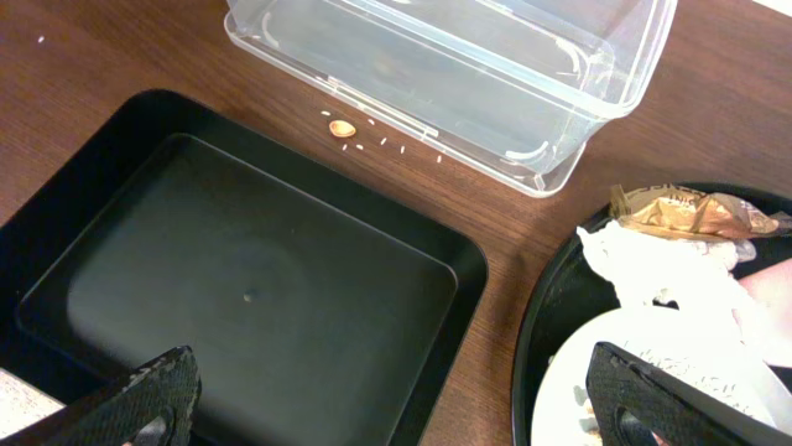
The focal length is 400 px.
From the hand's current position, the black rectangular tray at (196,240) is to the left.
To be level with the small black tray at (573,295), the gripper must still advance seventeen centimetres.
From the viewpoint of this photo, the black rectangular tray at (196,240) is twenty-eight centimetres away.
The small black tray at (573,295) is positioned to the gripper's right.
